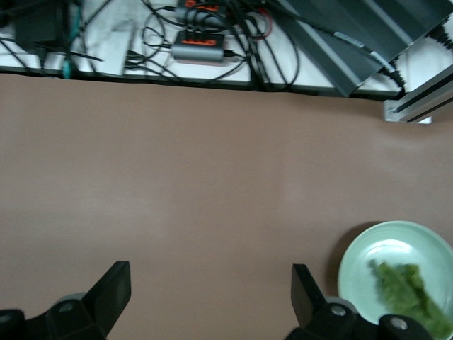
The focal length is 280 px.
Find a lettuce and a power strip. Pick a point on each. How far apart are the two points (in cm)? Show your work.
Lettuce: pixel (412, 289), depth ≈ 42.1 cm
Power strip: pixel (199, 49), depth ≈ 48.3 cm
Difference across the image ≈ 52.1 cm
Depth difference = 48.3 − 42.1 = 6.2 cm
Total distance = √(difference across the image² + depth difference²) = √(52.1² + 6.2²) = 52.5 cm
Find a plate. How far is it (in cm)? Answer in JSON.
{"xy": [379, 248], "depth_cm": 43.7}
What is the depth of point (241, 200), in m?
0.455
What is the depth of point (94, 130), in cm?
47.1
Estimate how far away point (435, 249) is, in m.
0.432
